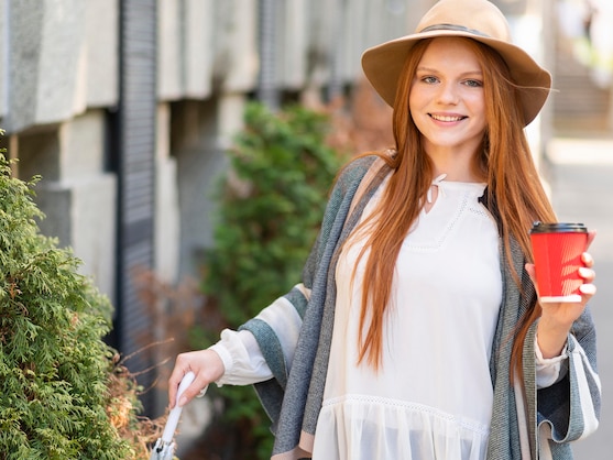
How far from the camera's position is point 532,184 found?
419 cm

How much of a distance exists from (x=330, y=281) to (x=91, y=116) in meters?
3.63

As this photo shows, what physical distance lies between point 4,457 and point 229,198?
20.0 feet

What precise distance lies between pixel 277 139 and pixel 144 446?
535 cm

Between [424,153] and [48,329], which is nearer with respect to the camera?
[48,329]

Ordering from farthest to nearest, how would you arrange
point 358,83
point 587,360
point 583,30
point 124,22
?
point 583,30, point 358,83, point 124,22, point 587,360

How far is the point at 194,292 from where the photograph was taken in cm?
883

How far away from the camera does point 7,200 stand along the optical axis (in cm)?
331

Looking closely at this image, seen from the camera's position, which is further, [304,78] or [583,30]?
[583,30]

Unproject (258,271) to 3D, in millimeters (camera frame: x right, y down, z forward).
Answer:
(-237, 202, 8929)

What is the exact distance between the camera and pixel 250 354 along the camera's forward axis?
4.35 m

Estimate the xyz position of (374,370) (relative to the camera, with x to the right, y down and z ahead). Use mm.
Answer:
(154, 317, 4128)

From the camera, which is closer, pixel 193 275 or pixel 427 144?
pixel 427 144

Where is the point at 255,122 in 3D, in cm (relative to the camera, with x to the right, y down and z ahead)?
(-26, -55, 932)

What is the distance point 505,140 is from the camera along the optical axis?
414 cm

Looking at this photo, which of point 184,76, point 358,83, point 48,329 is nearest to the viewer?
point 48,329

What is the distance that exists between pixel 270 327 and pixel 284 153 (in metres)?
4.68

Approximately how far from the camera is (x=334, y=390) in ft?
14.0

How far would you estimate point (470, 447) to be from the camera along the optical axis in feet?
13.3

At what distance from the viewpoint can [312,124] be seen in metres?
9.78

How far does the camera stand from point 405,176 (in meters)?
4.32

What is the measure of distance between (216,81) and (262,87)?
1.84 meters

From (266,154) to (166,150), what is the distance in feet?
3.42
